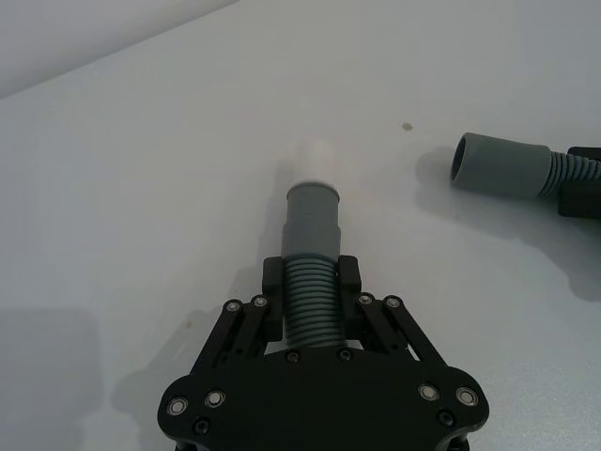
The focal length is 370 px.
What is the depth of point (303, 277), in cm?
14.3
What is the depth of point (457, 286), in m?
0.15
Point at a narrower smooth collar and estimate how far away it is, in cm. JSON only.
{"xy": [313, 218], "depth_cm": 15.2}
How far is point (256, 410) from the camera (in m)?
0.09
